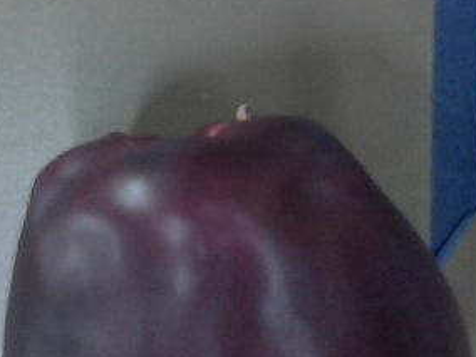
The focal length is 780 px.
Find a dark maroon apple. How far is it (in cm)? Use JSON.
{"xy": [235, 331], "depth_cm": 12.0}
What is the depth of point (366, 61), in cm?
15.7
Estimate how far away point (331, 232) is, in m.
0.131
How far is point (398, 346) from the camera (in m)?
0.126
